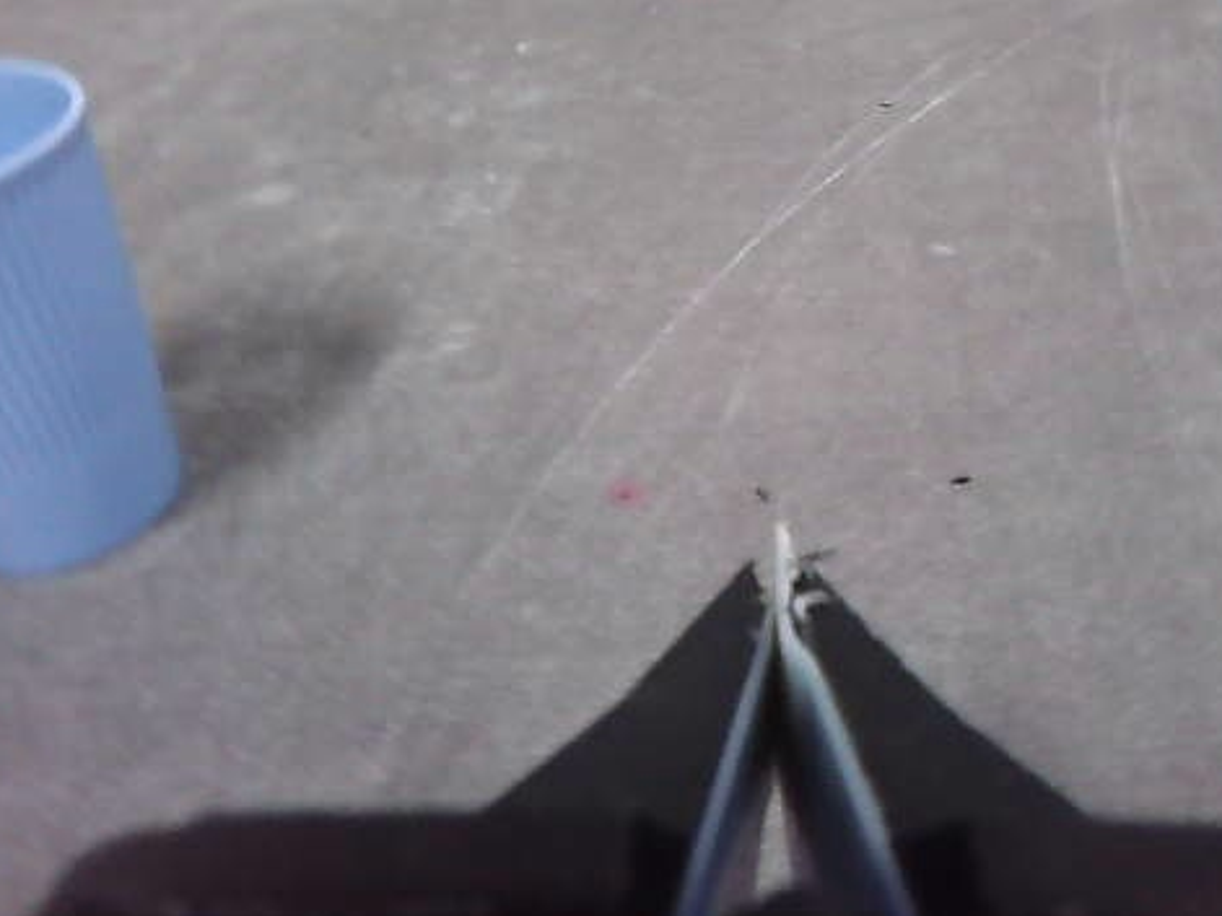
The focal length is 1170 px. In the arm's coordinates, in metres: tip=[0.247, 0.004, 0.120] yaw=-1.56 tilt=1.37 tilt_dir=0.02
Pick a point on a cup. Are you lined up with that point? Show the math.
Cup: at (29, 320)
Spot straight below the gripper: below the picture
Gap right in the picture ≈ -0.166 m
Gap up in the picture ≈ 0.124 m
Picture right, in the arm's axes = (cos(yaw), sin(yaw)) = (cos(-1.56), sin(-1.56)) = (0.011, -1.000)
Picture up, in the arm's axes = (-sin(yaw), cos(yaw)) = (1.000, 0.011)
Move = gap right * picture right + gap up * picture up = -0.166 * (0.011, -1.000) + 0.124 * (1.000, 0.011) = (0.122, 0.167) m
New position = tip + move = (0.247, 0.004) + (0.122, 0.167) = (0.369, 0.171) m
Distance to move = sqrt(0.122^2 + 0.167^2) = 0.207 m
Lined up (within 0.02 m)? 0.207 >= 0.02, so no
